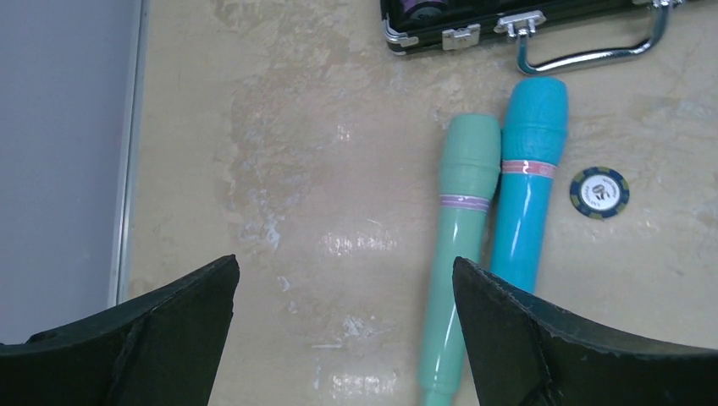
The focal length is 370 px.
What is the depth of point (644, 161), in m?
0.268
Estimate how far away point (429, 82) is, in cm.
31.2
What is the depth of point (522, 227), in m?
0.251
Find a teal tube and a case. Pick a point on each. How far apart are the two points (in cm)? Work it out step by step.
Teal tube: pixel (470, 169), depth ≈ 25.4 cm
Case: pixel (427, 24), depth ≈ 28.0 cm
Offset across the image ≈ 11.8 cm
Depth offset = 28.0 - 25.4 = 2.6 cm
Distance = √(offset across the image² + depth offset²) = √(11.8² + 2.6²) = 12.1 cm
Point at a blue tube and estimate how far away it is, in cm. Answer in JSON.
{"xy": [537, 114], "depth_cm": 24.9}
